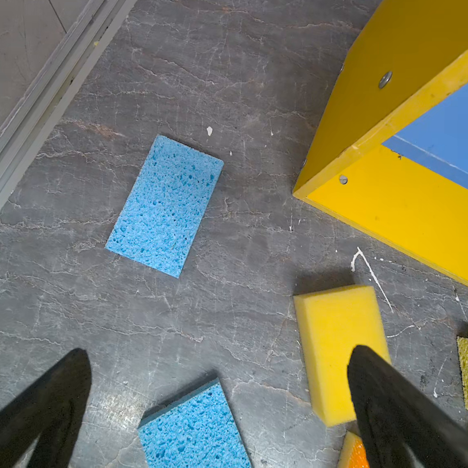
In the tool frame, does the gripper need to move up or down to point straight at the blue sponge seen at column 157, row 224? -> Down.
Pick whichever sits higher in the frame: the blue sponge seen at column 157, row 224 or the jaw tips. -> The blue sponge seen at column 157, row 224.
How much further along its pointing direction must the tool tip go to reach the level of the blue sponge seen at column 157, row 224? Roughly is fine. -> 17 centimeters.
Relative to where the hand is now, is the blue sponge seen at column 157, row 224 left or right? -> Left.
